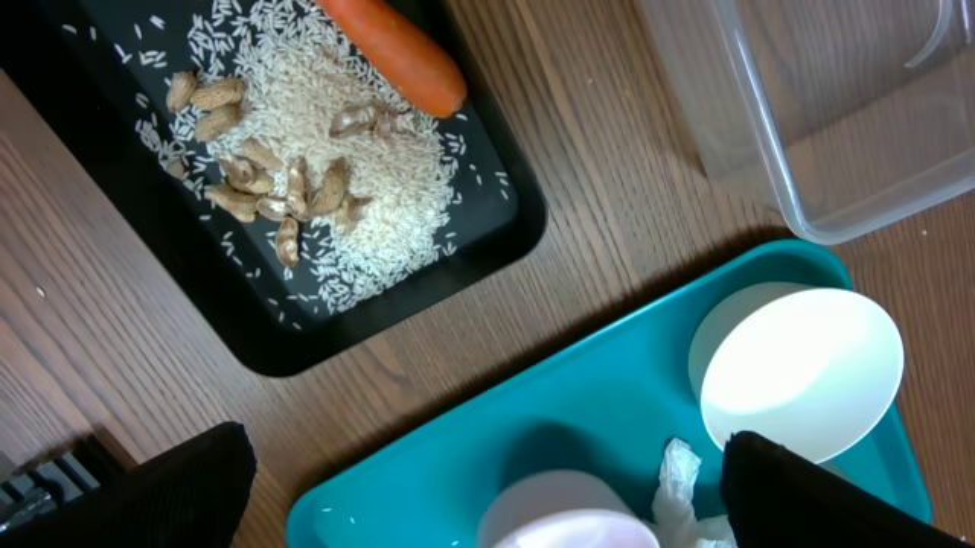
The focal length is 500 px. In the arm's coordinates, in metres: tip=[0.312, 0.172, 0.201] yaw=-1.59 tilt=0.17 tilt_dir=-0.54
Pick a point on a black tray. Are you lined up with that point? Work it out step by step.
Black tray: at (282, 335)
Going straight down, the gripper lands at: (459, 225)
Error right in the picture ≈ -0.109 m
Error up in the picture ≈ -0.067 m
Picture right, in the arm's axes = (cos(yaw), sin(yaw)) = (cos(-1.59), sin(-1.59)) = (-0.019, -1.000)
Picture up, in the arm's axes = (-sin(yaw), cos(yaw)) = (1.000, -0.019)
Move = error right * picture right + error up * picture up = -0.109 * (-0.019, -1.000) + (-0.067) * (1.000, -0.019) = (-0.065, 0.110) m
Goal = tip + move = (0.312, 0.172) + (-0.065, 0.110) = (0.247, 0.282) m
Length of the move = sqrt((-0.065)^2 + 0.110^2) = 0.128 m
Lined up (within 0.02 m)? 0.128 >= 0.02, so no
